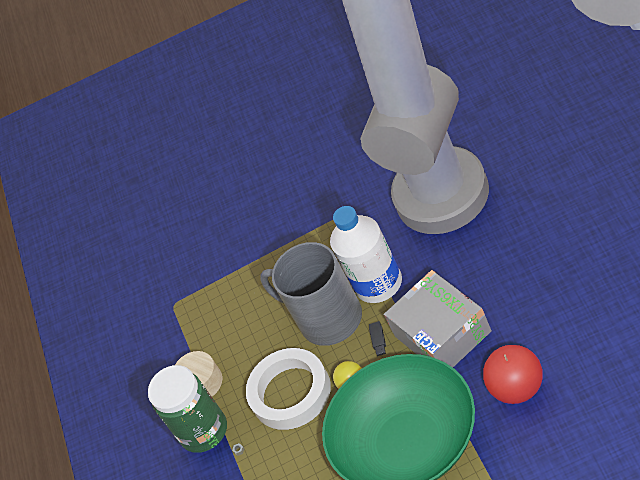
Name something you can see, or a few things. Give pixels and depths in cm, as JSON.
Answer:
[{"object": "bowl", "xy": [399, 420], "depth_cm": 199.1}]

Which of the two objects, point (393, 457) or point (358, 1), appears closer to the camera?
point (358, 1)

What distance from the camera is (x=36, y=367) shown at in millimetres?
3384

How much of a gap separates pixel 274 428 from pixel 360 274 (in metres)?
0.227

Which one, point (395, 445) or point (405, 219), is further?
point (405, 219)

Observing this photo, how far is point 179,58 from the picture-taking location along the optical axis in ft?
8.289

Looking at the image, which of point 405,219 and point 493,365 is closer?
point 493,365

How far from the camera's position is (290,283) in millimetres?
2099

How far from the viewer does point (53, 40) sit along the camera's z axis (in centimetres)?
400.8

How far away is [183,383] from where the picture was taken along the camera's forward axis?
6.522 feet

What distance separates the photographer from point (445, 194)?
2.128 metres

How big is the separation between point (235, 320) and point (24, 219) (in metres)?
0.439

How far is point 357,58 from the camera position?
2401 mm

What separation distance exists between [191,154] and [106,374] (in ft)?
1.264

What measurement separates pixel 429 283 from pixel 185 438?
36.8 cm

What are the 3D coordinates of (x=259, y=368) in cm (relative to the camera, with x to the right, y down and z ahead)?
(-7.9, 16.8, 208.2)

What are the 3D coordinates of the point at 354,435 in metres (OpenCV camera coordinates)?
(0.043, 0.244, 1.989)

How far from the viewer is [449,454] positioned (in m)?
1.931
